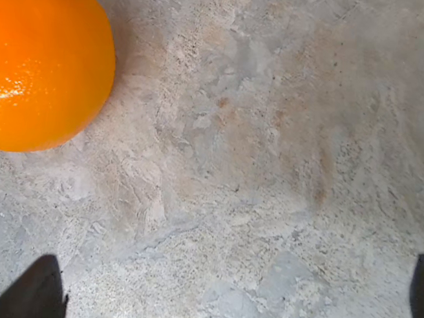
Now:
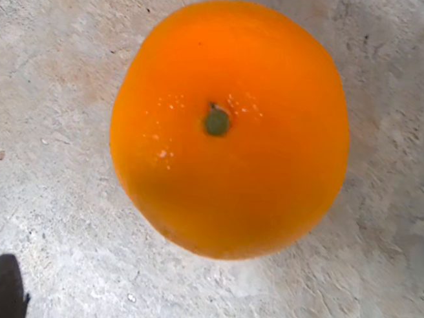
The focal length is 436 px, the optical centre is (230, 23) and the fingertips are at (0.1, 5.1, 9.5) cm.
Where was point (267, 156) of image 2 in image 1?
[14, 60]
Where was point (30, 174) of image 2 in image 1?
out of view
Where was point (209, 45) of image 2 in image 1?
out of view
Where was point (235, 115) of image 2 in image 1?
out of view
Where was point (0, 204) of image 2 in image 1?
out of view
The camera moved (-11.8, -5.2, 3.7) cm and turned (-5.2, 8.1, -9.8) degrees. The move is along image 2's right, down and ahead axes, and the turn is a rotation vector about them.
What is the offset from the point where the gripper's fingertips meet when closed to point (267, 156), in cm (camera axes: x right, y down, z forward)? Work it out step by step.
Match in image 1: (14, 60)
Lens distortion: small
Without the rotation = (14, 60) rotated by (5.2, -8.1, 9.8) degrees = (-69, -24)
Parallax in x = -69 - 267 = -336 px
Pixels from centre = -69 - 230 = -299 px
Depth = (focal length * move right - pixels from centre * move ahead) / parallax = (436 * (-11.8) - (-299) * 3.7) / (-336) = (-5144.8 - (-1106.3)) / (-336) = -4038.5 / (-336) = 12.0 cm
Right of the camera ~ 1.0 cm
Down from the camera ~ 3.4 cm
From the fingertips = (right, down, depth) - fingertips = (1.0, 3.4, 12.0) - (0.1, 5.1, 9.5) = (0.9, -1.7, 2.5) cm
Between the fingers? no
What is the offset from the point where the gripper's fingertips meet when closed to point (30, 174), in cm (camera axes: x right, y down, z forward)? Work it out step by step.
Match in image 1: out of view, so can't triangulate
Depth ~ 17.9 cm
Right of the camera ~ -8.2 cm
Down from the camera ~ 5.8 cm
From the fingertips = (right, down, depth) - fingertips = (-8.2, 5.8, 17.9) - (0.1, 5.1, 9.5) = (-8.3, 0.7, 8.4) cm
Between the fingers? no
